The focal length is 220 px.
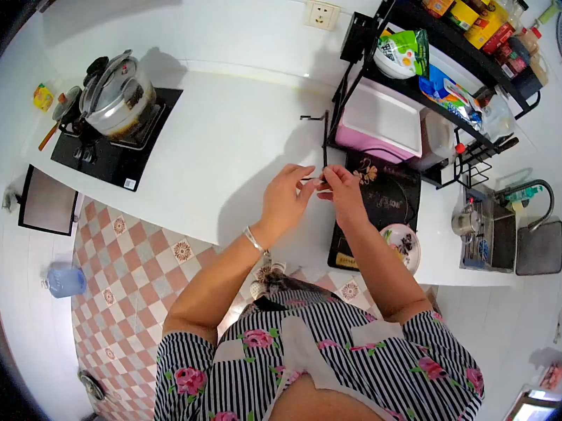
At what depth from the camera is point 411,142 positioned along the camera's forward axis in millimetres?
563

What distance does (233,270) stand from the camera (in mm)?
325

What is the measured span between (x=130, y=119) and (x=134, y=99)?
0.071 m

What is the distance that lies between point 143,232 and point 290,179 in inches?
57.73

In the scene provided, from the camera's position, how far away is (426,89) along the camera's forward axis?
0.396 meters

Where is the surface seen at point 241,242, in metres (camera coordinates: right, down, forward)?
(-0.063, 0.051, 0.340)

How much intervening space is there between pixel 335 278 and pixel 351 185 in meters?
1.177

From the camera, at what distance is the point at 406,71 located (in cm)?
35.2

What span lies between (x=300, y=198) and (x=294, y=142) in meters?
0.359

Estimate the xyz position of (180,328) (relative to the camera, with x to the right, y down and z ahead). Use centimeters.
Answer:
(-15.7, 18.2, 27.0)

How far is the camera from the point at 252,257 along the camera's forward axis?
33.7 cm

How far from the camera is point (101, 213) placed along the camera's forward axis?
135.7 centimetres

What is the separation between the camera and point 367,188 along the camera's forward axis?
0.592 meters

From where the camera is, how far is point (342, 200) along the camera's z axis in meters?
0.364

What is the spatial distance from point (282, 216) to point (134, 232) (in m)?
1.517

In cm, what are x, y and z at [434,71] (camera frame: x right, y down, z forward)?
(41.7, -37.9, 38.5)

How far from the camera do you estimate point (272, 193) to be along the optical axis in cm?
36.3

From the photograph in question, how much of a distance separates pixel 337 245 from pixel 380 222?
150 mm
